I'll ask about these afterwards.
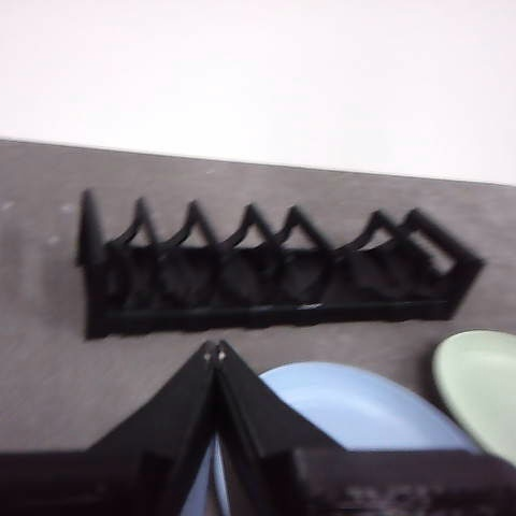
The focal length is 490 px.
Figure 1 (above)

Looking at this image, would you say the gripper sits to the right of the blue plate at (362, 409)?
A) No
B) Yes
A) No
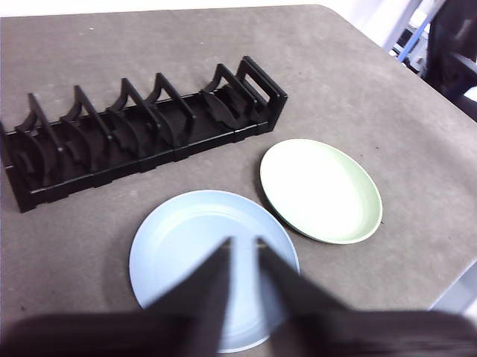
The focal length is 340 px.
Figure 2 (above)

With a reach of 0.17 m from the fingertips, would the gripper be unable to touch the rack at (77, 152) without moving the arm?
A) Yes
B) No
A) Yes
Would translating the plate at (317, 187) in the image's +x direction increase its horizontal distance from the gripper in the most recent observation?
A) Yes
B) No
A) Yes
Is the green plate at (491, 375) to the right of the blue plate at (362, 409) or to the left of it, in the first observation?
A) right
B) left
A) right
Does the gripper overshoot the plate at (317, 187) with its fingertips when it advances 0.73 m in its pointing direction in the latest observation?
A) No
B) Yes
B) Yes
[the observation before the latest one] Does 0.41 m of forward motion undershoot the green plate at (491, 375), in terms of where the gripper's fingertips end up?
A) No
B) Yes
A) No
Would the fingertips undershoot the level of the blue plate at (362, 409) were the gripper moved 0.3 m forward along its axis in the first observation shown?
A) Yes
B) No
B) No
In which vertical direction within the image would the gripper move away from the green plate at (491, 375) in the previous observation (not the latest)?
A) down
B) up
B) up
